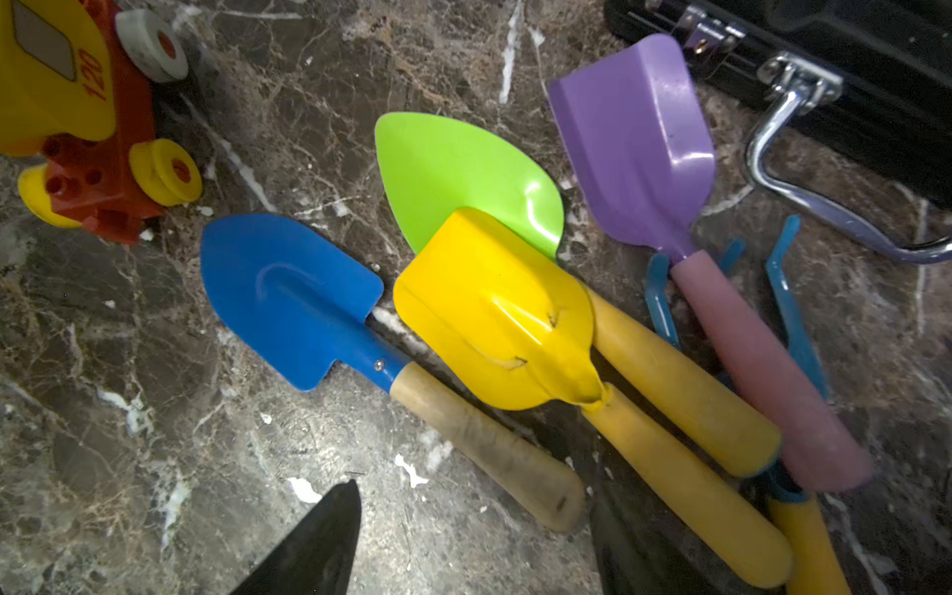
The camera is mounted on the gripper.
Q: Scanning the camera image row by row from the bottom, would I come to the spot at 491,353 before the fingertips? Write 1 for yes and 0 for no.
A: 0.
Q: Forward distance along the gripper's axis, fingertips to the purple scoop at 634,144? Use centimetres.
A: 12.1 centimetres.
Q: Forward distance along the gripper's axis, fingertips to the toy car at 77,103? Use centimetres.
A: 8.7 centimetres.
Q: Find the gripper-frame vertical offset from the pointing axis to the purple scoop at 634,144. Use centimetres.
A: Up: 8.1 centimetres.
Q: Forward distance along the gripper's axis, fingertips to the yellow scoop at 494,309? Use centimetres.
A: 6.5 centimetres.
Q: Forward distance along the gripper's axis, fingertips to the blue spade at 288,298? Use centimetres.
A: 8.2 centimetres.
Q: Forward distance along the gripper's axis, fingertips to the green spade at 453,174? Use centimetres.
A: 11.0 centimetres.
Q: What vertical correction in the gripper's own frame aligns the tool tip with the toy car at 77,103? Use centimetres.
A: Up: 9.6 centimetres.
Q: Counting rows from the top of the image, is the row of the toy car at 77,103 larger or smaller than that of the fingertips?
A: Smaller.
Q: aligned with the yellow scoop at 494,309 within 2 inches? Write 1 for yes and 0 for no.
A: 1
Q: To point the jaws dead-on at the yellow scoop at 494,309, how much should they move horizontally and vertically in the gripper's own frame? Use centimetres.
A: Right: 0.9 centimetres; up: 2.3 centimetres.
